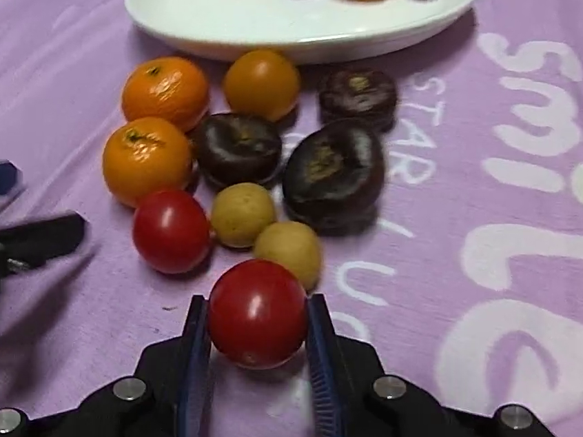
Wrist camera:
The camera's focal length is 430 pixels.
Q: Is the red tomato at (258, 313)'s width under 1 centimeter?
A. No
B. Yes
A: A.
Q: Can you tell how far the red tomato at (258, 313) is from the camera?
A. 10.5 centimeters
B. 5.8 centimeters
A: A.
